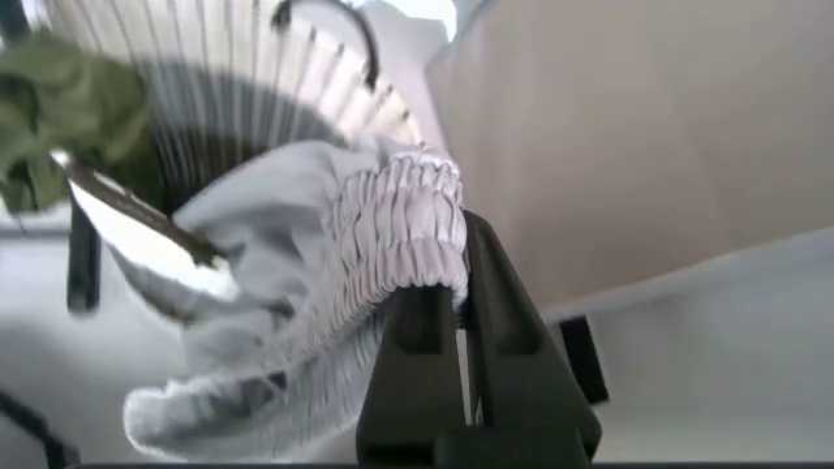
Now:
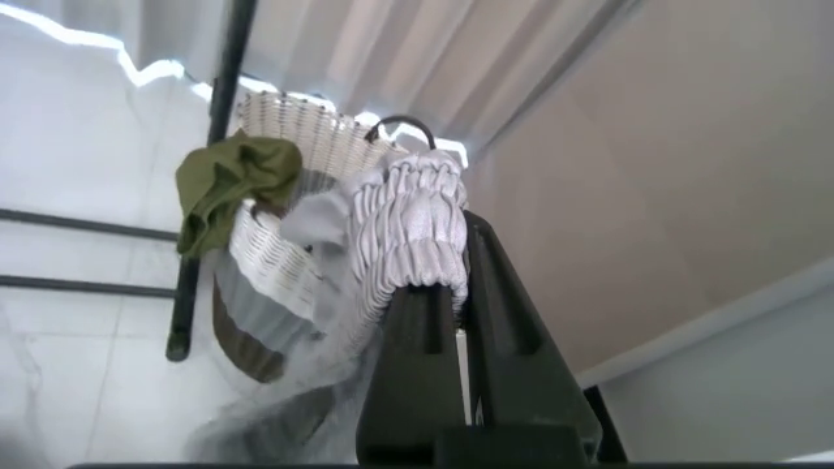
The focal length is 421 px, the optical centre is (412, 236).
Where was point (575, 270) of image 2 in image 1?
[573, 185]
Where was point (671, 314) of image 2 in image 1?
[682, 251]
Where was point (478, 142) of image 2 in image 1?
[472, 6]
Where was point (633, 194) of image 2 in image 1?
[659, 93]
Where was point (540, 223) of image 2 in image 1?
[536, 123]
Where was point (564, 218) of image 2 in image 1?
[567, 118]
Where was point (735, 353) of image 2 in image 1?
[750, 301]
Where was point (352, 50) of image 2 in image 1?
out of view
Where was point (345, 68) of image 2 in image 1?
out of view
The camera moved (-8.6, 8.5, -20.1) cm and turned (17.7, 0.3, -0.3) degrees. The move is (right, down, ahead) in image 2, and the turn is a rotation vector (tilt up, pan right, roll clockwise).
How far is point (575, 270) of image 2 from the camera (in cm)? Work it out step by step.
Same point in image 1: (573, 185)
Lens distortion: small
Without the rotation = (573, 185) rotated by (-17.7, -0.3, 0.3) degrees = (572, 317)
Disparity in y = 317 - 270 = 47 px
Pixels from centre = 317 - 236 = 81 px
Depth = (focal length * move down - pixels from centre * move ahead) / disparity = (421 * 8.5 - 81 * (-20.1)) / 47 = (3578.5 - (-1628.1)) / 47 = 5206.6 / 47 = 110.8 cm
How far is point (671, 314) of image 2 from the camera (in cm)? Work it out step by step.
Same point in image 1: (682, 251)
Lens distortion: small
Without the rotation = (682, 251) rotated by (-17.7, -0.3, 0.3) degrees = (695, 388)
Disparity in y = 388 - 314 = 74 px
Pixels from centre = 388 - 236 = 152 px
Depth = (focal length * move down - pixels from centre * move ahead) / disparity = (421 * 8.5 - 152 * (-20.1)) / 74 = (3578.5 - (-3055.2)) / 74 = 6633.7 / 74 = 89.6 cm
